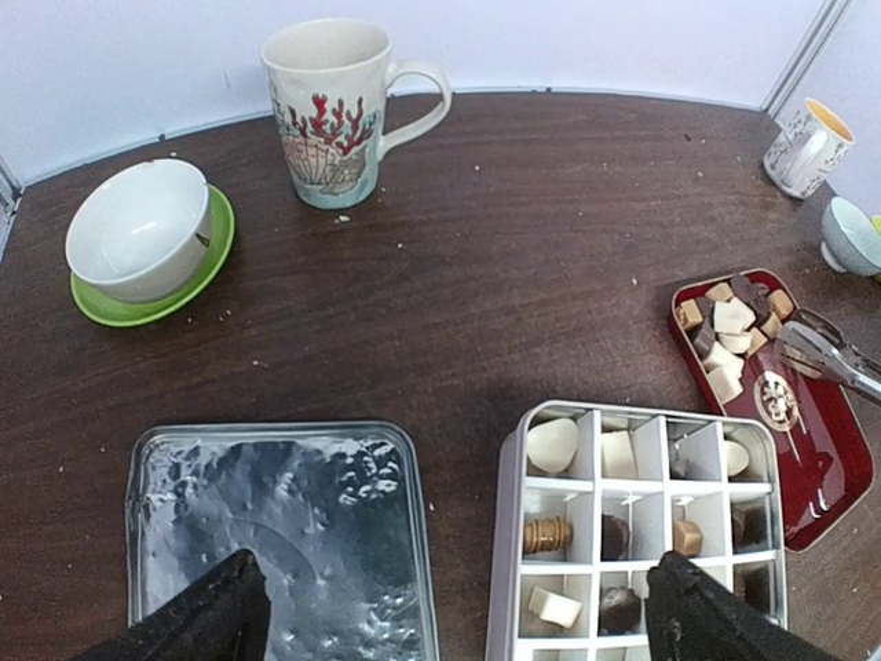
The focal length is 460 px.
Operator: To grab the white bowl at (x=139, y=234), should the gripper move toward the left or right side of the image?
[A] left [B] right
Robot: [A]
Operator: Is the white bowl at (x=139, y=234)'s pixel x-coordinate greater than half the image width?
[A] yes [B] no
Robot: [B]
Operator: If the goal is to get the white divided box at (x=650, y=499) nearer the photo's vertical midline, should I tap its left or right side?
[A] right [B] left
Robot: [A]
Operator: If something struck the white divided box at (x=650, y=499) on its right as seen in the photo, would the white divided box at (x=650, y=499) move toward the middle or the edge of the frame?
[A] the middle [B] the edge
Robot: [A]
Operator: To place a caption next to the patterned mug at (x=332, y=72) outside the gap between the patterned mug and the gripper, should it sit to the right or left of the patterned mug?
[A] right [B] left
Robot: [B]
